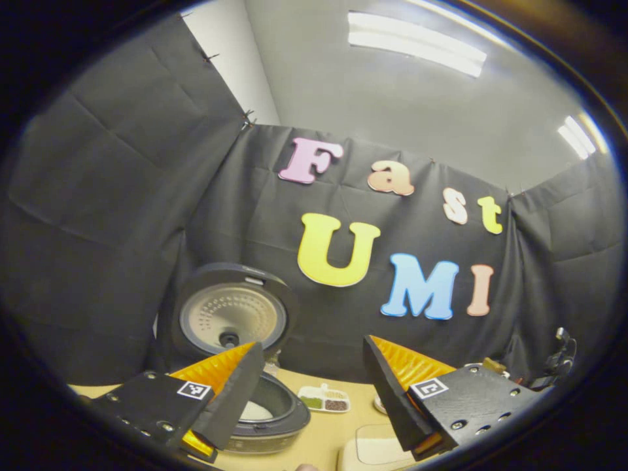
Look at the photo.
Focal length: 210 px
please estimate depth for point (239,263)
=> ~0.861 m
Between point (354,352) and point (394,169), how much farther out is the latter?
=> ~0.352 m
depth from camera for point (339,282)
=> ~0.856 m
